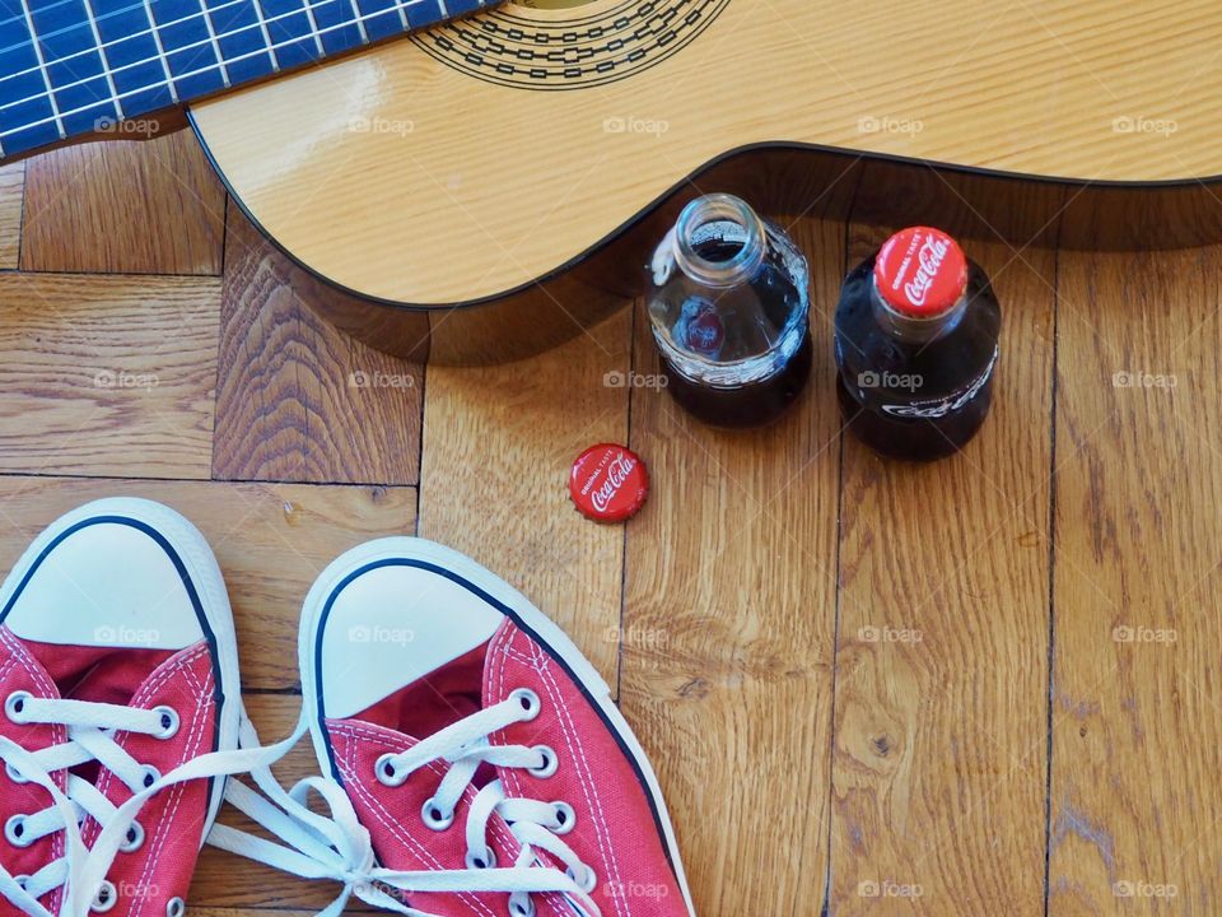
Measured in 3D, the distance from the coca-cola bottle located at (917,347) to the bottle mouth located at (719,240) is 8 centimetres.
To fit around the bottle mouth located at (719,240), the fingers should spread 3 centimetres.
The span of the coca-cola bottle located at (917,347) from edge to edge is 6 centimetres.
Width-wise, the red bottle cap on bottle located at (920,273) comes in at 3 centimetres.
